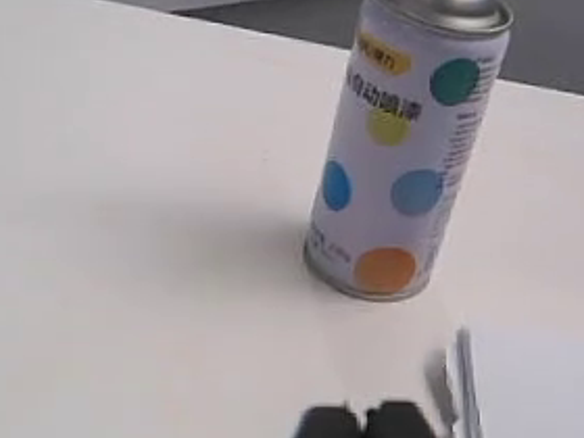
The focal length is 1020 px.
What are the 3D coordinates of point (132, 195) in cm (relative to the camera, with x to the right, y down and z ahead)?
(-7.4, -1.1, 48.5)

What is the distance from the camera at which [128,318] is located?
41.2 cm

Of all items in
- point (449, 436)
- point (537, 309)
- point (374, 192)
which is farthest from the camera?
point (537, 309)

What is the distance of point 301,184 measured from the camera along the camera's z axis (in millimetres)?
520

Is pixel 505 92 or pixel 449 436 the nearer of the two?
pixel 449 436

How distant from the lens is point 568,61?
1.00 metres

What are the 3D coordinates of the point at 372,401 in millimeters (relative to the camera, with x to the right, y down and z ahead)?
(31, 71, 395)

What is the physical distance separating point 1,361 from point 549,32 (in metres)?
0.73

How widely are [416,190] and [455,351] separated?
0.228 feet

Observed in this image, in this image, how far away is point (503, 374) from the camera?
16.29 inches

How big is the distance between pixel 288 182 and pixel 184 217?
67mm

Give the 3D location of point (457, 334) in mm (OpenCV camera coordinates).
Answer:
(71, 50, 434)

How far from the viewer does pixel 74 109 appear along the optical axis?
0.54m

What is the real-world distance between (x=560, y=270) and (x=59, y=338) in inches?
9.60

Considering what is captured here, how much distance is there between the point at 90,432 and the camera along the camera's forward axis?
358mm

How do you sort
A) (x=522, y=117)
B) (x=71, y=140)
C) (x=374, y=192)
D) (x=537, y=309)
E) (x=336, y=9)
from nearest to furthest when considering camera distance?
(x=374, y=192) → (x=537, y=309) → (x=71, y=140) → (x=522, y=117) → (x=336, y=9)

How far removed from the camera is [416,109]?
0.40 meters

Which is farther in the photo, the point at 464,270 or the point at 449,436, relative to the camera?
the point at 464,270

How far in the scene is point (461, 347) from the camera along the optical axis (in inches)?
16.76

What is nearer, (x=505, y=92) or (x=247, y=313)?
(x=247, y=313)

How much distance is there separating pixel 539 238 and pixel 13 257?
0.26 metres

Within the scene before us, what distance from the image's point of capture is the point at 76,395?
372 millimetres

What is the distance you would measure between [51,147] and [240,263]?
120mm
